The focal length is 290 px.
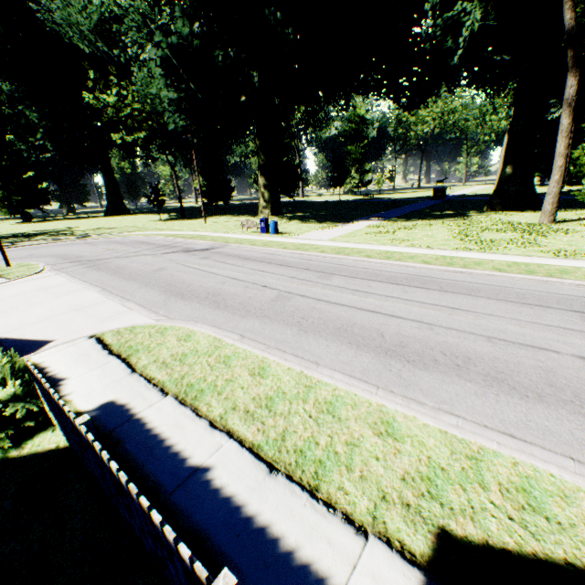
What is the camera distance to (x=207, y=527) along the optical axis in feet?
10.9

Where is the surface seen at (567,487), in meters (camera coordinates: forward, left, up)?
(3.49, -3.28, -2.33)

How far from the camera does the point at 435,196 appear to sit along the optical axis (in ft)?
151

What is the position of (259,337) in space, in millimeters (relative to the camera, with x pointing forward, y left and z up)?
(7625, 870, -1179)

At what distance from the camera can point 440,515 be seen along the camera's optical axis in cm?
328

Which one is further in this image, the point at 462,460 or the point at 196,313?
the point at 196,313

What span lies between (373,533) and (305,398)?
2262 millimetres

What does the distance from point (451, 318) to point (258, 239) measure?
49.7 feet

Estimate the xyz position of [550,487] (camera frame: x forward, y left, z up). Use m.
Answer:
(3.50, -3.09, -2.34)

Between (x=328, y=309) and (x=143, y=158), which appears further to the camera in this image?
(x=143, y=158)

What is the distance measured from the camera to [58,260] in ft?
61.5

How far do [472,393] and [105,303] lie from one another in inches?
448

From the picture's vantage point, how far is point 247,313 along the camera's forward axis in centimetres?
907

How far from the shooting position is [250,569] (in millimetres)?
2930

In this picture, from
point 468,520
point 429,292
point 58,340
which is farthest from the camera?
point 429,292

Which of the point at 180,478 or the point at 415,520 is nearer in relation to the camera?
the point at 415,520

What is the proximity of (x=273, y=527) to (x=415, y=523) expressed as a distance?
1.57 metres

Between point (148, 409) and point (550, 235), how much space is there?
71.5 feet

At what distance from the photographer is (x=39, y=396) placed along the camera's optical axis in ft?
18.1

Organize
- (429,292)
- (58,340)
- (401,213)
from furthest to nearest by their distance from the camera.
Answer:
(401,213), (429,292), (58,340)

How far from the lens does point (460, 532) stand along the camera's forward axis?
3119 millimetres

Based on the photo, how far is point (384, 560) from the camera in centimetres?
293

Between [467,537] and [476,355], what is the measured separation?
406cm
